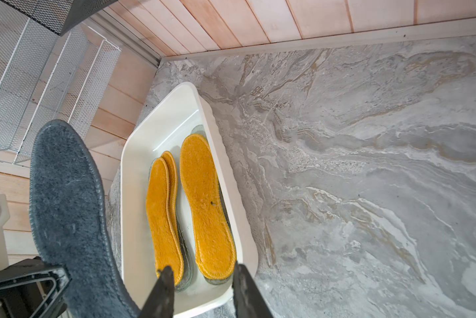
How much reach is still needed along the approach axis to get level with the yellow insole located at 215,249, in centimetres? 16.7 centimetres.
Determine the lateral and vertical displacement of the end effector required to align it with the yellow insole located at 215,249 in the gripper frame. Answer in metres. Right: 0.012 metres, down: 0.176 metres.
